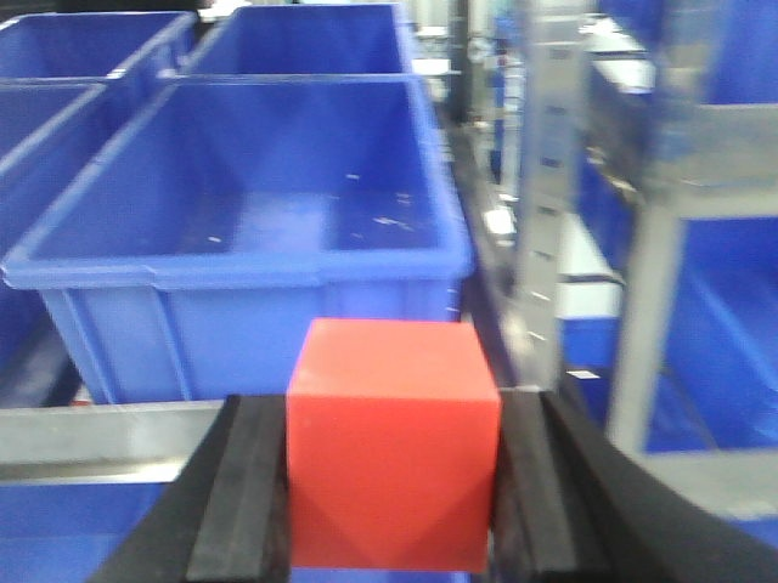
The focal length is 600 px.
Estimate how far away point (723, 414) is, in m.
0.810
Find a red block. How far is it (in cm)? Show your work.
Pixel: (392, 443)
Opposite edges: (287, 442), (497, 448)
Span in the image = sqrt((497 - 287)**2 + (448 - 442)**2) = 210 px
Real span ~ 3.4 cm
Distance = focal length * real span / span in the image = 600 * 3.4 / 210 = 9.7 cm
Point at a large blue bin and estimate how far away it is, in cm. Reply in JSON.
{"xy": [255, 309], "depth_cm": 49.1}
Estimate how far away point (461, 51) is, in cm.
117.4
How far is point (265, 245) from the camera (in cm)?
80.3
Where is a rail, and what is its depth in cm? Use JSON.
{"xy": [85, 431], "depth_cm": 58.1}
